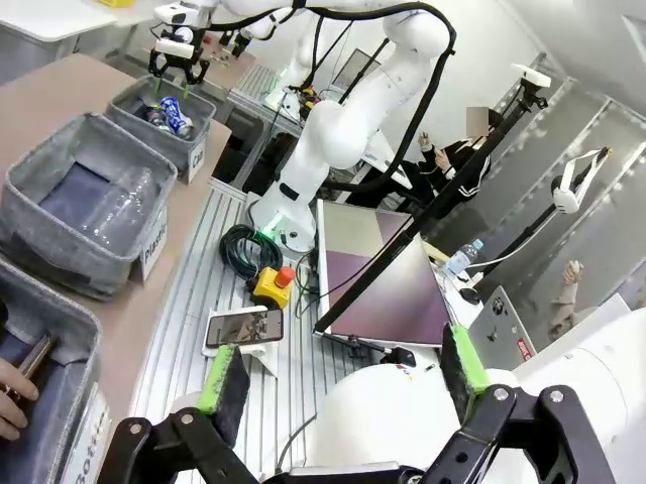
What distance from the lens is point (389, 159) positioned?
2192 mm

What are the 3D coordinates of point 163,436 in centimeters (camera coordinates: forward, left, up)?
(8.6, 4.5, -5.3)

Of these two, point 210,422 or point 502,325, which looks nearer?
point 210,422

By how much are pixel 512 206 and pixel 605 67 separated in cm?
157.3

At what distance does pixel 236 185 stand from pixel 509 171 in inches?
101.40

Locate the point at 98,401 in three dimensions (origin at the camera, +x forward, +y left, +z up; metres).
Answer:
(0.318, 0.242, -0.167)

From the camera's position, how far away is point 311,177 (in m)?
0.940

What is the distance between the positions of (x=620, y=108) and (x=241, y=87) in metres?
3.028

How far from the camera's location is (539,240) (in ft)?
8.964

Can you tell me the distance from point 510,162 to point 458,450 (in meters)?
3.736

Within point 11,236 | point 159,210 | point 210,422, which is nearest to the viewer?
point 210,422

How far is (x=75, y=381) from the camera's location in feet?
1.118

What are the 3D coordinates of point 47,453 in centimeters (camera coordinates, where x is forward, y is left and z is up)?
(26.3, 29.3, -22.0)

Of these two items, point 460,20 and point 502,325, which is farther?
point 460,20

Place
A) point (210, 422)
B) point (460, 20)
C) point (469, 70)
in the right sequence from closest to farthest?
point (210, 422)
point (460, 20)
point (469, 70)

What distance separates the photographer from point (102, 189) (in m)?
0.572

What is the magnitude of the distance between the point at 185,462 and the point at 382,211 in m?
1.293

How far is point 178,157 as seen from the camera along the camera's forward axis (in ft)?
2.341

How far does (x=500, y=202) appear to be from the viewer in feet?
10.470

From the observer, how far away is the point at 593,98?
2.480 m

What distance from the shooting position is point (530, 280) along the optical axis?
2.703 metres

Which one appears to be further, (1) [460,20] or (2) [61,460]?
(1) [460,20]

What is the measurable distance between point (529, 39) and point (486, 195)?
72.90 inches
